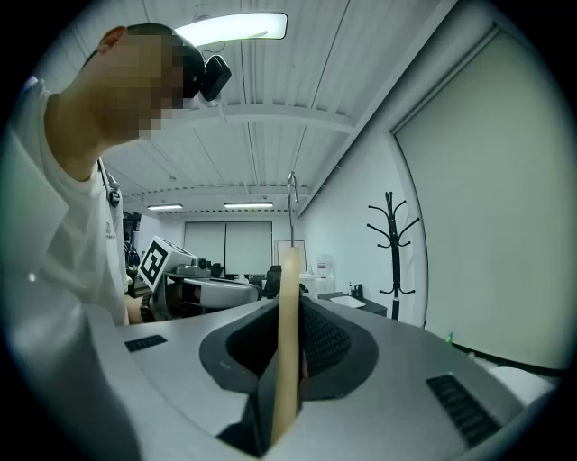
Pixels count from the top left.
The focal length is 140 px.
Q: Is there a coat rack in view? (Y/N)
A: Y
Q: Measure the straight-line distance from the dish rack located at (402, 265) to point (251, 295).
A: Dish rack not visible
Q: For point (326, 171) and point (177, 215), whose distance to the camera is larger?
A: Point (177, 215)
